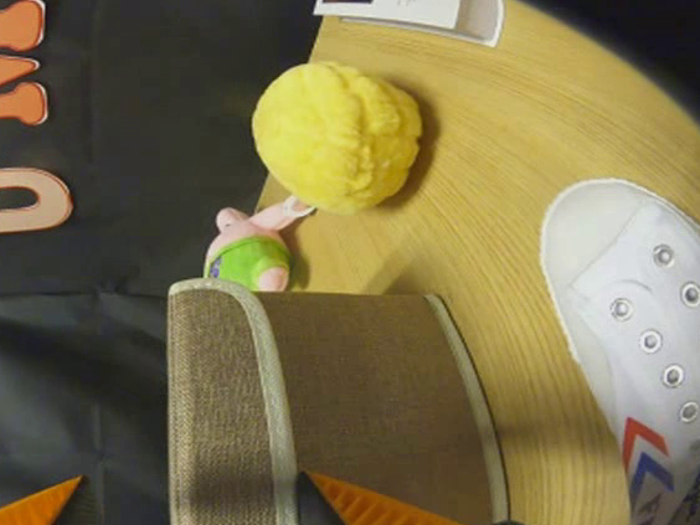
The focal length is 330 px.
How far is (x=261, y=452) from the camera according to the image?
103 millimetres

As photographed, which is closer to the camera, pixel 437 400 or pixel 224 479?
pixel 224 479

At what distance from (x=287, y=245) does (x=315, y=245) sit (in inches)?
2.91

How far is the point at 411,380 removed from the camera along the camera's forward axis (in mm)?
165

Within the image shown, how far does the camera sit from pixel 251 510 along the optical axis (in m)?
0.089

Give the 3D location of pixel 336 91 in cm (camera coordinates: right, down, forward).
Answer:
(0.2, -10.1, 19.4)

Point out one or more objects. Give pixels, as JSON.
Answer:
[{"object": "wooden table", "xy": [503, 164]}]

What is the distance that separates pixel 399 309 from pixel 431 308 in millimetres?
26

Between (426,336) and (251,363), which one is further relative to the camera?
(426,336)

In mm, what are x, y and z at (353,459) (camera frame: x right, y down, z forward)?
(8, 79, 128)

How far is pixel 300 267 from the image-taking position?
1.275 ft

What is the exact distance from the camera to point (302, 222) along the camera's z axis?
399 mm

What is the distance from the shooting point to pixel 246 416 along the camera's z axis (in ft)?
0.355

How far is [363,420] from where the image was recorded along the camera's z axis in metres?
0.140

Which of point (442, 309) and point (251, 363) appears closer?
point (251, 363)

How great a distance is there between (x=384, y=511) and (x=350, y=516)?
14 millimetres

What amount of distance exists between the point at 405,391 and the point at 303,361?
2.15 inches

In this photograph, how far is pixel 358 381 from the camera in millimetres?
150
